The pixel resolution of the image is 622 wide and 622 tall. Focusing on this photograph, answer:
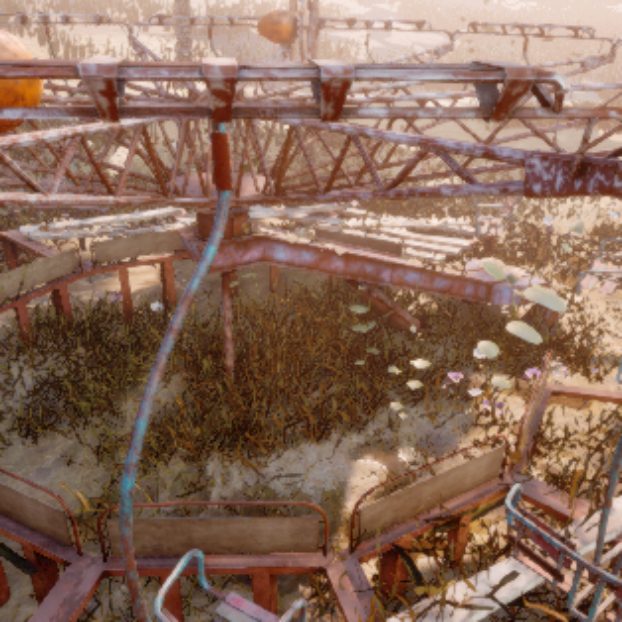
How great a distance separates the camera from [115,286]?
12193mm

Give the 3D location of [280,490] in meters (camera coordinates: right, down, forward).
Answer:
(-0.32, 1.85, 6.36)

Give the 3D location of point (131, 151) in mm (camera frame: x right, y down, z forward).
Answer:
(-1204, -1047, 4337)

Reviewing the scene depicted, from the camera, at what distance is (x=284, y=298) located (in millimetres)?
10430

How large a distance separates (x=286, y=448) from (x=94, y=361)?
3.56 metres

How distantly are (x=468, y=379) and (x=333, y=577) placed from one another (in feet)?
13.7

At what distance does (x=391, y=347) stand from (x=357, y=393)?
5.84 feet

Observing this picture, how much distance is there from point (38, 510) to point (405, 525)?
273 cm

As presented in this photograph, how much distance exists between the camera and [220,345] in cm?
870

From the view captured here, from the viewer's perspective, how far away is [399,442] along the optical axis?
693 cm

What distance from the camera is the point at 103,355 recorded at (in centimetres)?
899

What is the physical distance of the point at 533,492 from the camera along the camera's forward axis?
5.21 metres

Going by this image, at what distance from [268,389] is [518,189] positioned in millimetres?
4979

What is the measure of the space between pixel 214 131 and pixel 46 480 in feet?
20.9

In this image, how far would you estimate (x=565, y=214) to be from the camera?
48.4ft

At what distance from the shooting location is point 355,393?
310 inches

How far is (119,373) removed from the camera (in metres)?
7.88

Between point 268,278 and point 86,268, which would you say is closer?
point 86,268

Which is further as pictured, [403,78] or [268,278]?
[268,278]

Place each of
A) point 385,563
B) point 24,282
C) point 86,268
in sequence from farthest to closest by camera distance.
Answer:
point 86,268, point 24,282, point 385,563

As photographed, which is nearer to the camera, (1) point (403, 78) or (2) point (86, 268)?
(1) point (403, 78)

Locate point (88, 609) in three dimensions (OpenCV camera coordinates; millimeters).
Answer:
(-1924, 2579, 5256)

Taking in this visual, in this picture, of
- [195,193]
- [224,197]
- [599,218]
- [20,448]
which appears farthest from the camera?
[599,218]
